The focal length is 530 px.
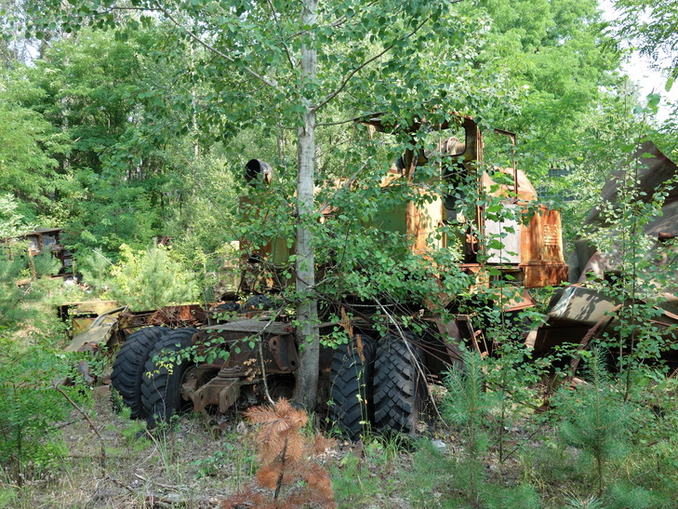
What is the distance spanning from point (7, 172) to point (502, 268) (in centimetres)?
1711

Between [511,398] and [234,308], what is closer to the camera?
[511,398]

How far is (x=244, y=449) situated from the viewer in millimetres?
4436

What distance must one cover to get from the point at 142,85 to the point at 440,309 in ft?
11.6

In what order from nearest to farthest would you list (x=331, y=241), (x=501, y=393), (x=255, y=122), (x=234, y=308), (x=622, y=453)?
(x=622, y=453), (x=501, y=393), (x=331, y=241), (x=255, y=122), (x=234, y=308)

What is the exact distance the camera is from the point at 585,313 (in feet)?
20.7

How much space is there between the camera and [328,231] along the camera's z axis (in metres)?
4.56

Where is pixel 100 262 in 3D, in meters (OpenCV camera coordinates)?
(-6.09, 0.21, 13.48)

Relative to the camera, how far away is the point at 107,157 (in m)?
4.82

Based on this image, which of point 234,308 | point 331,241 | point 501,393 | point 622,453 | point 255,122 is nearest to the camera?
point 622,453

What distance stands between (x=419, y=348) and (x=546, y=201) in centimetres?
191

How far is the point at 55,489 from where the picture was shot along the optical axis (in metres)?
3.90

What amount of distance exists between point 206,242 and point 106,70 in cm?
1399

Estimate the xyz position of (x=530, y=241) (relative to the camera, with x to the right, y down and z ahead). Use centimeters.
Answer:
(267, -18, 737)

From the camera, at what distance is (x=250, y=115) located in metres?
5.47

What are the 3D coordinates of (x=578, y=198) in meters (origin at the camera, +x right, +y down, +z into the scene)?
(5.20, -1.21, 11.54)

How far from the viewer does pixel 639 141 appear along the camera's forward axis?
13.4ft

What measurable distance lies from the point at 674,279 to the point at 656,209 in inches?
25.2

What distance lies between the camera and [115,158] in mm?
4744

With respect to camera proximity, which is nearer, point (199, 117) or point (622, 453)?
point (622, 453)

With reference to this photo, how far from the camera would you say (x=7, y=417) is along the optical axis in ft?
12.7

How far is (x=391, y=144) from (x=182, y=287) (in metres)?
7.06

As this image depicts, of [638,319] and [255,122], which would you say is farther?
[255,122]
